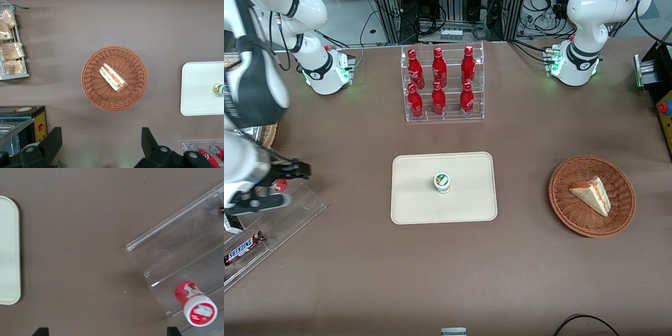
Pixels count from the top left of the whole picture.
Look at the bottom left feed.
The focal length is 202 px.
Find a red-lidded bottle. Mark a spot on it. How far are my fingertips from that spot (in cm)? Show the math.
Where the fingertips would meet: at (109, 328), depth ≈ 15.5 cm
Red-lidded bottle: at (196, 304), depth ≈ 33.9 cm
Ahead = object depth − fingertip depth = 33.9 − 15.5 = 18.4 cm
Right of the fingertips ≈ 13.6 cm
Down from the fingertips ≈ 2.2 cm
Total distance = √(ahead² + right² + down²) = √(18.4² + 13.6² + 2.2²) = 23.0 cm
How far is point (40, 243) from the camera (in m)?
0.470
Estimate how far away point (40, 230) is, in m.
0.460
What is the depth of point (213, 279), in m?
0.513
